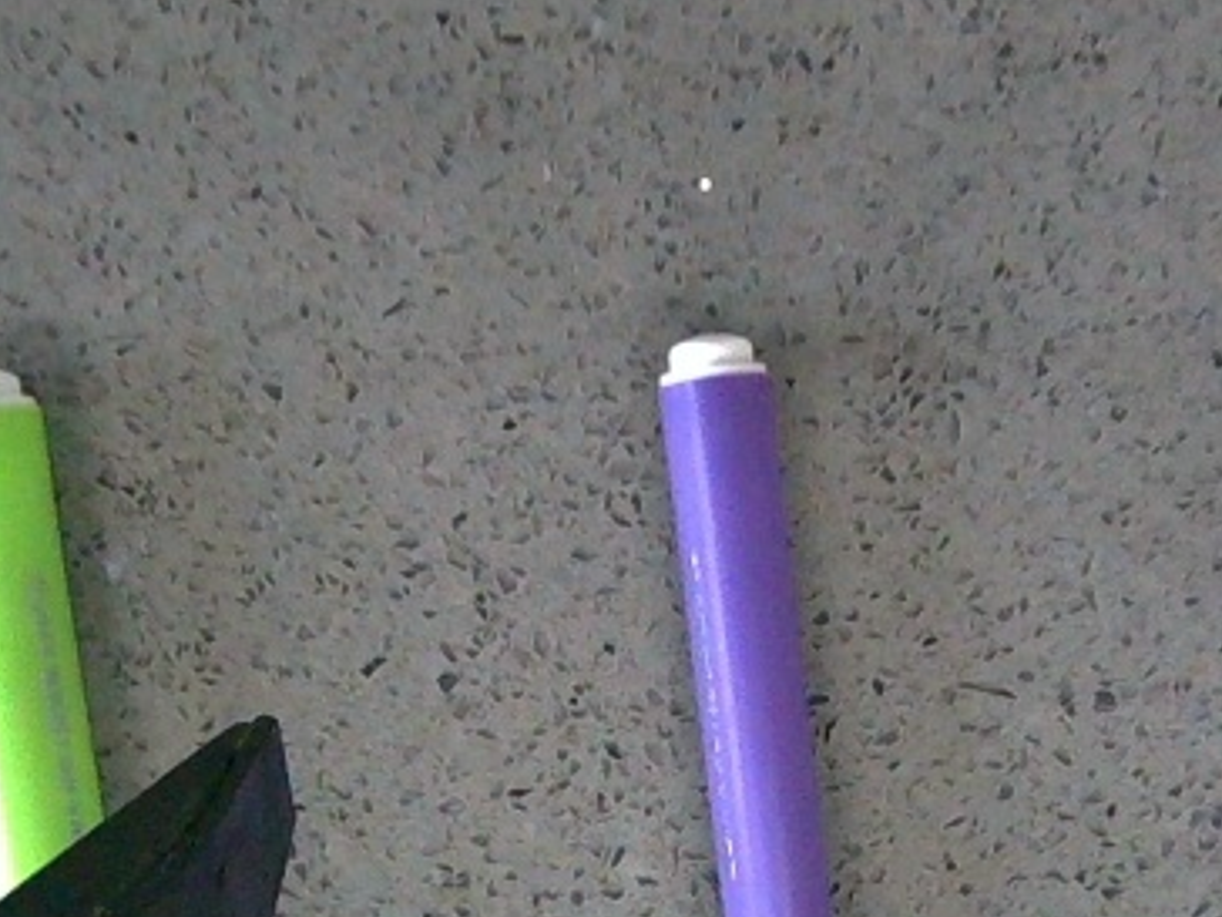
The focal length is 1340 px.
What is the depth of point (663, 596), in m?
0.193
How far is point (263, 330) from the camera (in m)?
0.192
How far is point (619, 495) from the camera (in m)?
0.193
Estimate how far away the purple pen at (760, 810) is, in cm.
18.6
